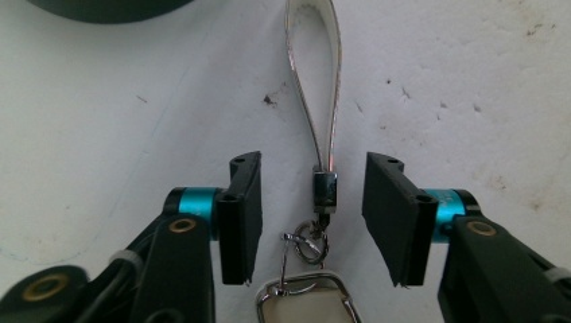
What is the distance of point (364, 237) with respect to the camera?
124 mm

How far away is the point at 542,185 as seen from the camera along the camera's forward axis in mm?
121

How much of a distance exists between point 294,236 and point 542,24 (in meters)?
0.138

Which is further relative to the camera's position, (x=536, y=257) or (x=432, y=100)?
(x=432, y=100)

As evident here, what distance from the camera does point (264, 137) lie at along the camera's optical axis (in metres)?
0.128

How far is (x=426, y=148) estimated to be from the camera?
0.124 m

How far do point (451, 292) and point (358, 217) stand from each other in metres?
0.058

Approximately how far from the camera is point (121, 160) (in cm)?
13.1

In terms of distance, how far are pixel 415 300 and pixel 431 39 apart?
112 millimetres

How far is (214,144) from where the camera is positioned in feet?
0.423

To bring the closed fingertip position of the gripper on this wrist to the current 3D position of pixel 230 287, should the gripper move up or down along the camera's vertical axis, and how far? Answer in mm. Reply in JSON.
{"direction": "down", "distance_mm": 47}

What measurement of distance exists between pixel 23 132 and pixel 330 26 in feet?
0.486

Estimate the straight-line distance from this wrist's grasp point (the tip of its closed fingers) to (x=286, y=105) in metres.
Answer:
0.036

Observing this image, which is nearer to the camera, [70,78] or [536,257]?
[536,257]

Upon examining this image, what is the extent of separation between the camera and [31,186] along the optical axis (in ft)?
0.435

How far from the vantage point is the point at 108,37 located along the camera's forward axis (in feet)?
0.437

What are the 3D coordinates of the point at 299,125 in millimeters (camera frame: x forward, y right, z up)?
(127, 6, 16)

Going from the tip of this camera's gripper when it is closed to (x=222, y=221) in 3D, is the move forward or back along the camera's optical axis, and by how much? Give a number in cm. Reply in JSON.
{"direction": "back", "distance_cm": 4.2}

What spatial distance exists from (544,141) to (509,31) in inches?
1.94

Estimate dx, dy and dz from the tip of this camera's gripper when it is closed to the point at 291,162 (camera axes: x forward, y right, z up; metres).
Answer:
(0.014, -0.007, 0.007)

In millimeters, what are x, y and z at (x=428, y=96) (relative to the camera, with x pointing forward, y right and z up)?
(125, 61, 28)

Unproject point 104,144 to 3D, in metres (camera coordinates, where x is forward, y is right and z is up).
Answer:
(0.132, -0.082, 0.008)

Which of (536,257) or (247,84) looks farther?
(247,84)

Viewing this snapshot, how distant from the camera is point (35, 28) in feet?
0.442
